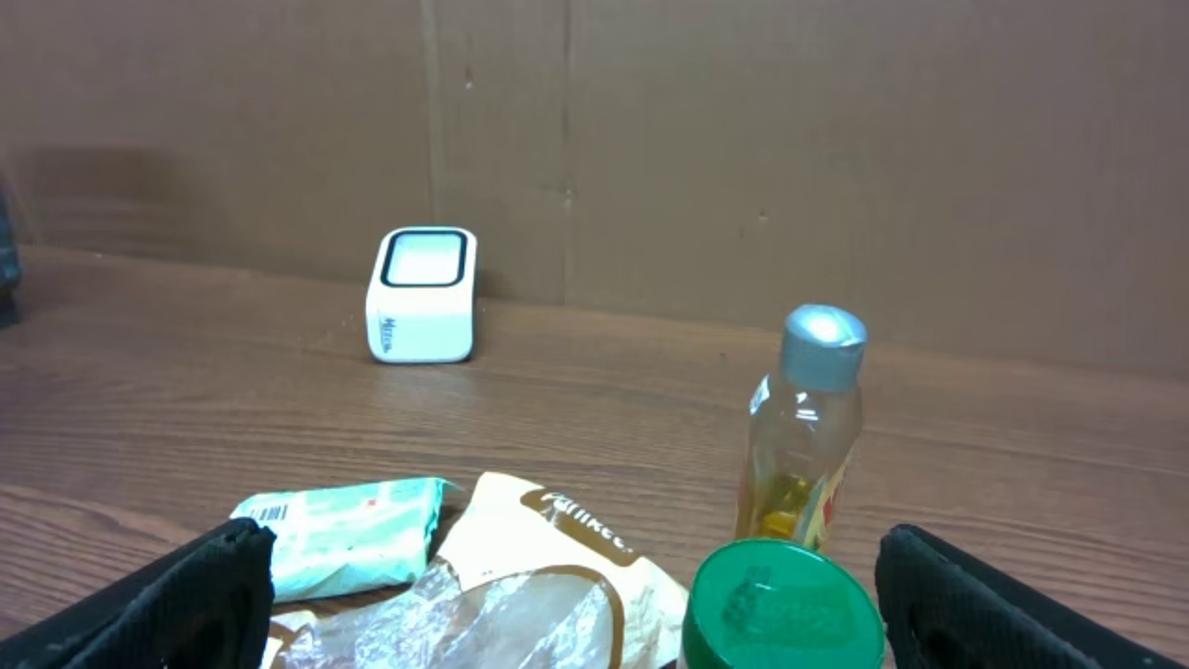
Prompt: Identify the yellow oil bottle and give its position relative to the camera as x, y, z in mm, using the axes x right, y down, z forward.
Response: [86, 42, 238]

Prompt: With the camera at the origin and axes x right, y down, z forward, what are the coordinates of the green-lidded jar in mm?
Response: [67, 95, 208]

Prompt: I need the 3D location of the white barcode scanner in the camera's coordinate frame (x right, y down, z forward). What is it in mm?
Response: [-139, -31, 511]

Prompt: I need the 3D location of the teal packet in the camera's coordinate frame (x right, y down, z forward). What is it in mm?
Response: [-126, 105, 310]

